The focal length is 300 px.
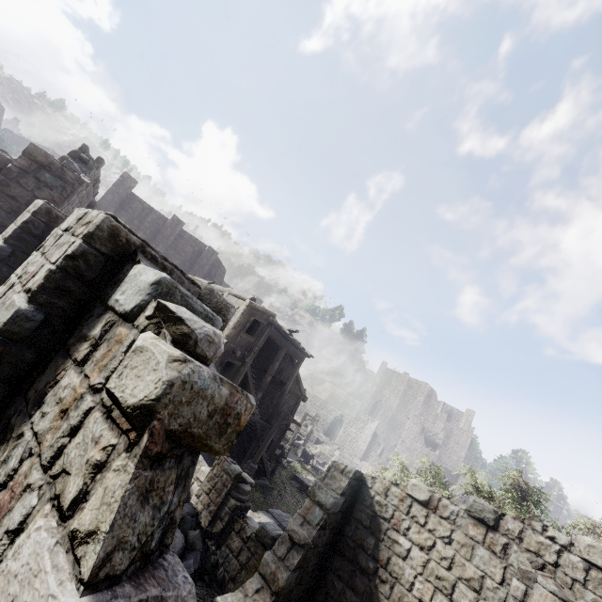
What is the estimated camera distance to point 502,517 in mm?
7477

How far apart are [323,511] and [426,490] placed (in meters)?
2.95

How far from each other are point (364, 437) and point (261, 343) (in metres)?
32.8

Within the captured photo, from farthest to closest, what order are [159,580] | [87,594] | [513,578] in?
[513,578], [159,580], [87,594]

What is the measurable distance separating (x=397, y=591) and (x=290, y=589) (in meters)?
2.74

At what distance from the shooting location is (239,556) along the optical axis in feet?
32.6

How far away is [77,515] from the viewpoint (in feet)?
4.92

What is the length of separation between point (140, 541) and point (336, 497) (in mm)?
8097

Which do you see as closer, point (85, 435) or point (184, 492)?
point (85, 435)

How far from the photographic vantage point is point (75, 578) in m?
1.31

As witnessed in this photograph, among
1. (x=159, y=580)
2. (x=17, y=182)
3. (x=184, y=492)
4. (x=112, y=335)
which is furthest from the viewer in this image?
(x=17, y=182)

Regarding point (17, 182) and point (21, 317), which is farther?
point (17, 182)

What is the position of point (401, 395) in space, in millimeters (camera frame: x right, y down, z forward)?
(21123, 19933, 63469)

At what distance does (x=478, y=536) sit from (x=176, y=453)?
915cm

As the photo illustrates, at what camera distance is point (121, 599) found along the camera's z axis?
1373 millimetres

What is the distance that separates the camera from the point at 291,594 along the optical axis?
7.68 meters

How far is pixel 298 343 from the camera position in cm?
1934

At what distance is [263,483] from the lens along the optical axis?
18.6 m

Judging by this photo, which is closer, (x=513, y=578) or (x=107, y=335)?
(x=107, y=335)

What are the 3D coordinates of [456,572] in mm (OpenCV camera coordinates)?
(3802, 6628, 7352)

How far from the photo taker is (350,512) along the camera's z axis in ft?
29.8

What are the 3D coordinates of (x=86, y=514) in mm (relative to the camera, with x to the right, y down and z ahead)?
(-1057, 1048, 1480)

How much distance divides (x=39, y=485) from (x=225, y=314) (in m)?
2.79
